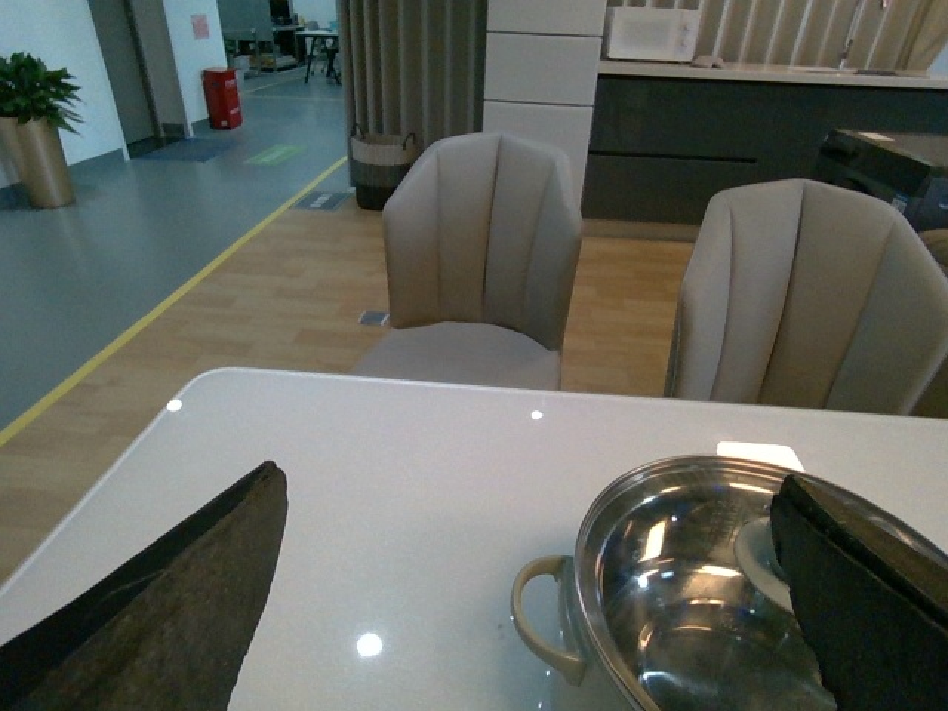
**Question:** If the hand keeps moving straight where it points, how far until the fingertips are level with the pot near (667, 625)?
A. 4 centimetres B. 2 centimetres C. 9 centimetres D. 19 centimetres
**Answer:** D

**Question:** What up/down adjustment of the end effector, in its own frame, centers it on the pot near (667, 625)?
A. 30 centimetres up B. 30 centimetres down
**Answer:** B

**Question:** Relative to where the hand is now, is the pot near (667, 625) left or right?
A. left B. right
**Answer:** B

